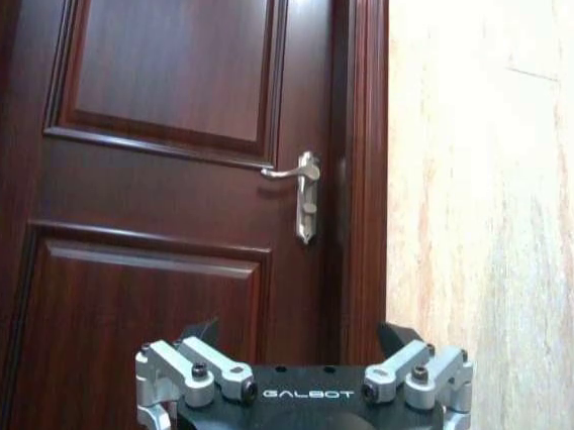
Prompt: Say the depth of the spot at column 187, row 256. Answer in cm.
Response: The depth is 62.2 cm.

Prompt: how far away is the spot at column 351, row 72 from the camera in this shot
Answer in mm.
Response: Around 646 mm.

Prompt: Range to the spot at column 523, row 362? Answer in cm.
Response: It's 62.2 cm away.

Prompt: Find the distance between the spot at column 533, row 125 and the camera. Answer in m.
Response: Maybe 0.710 m.

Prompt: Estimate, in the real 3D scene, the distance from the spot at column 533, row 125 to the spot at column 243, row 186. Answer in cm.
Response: approx 62.7 cm

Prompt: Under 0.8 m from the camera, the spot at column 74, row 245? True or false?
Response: True.

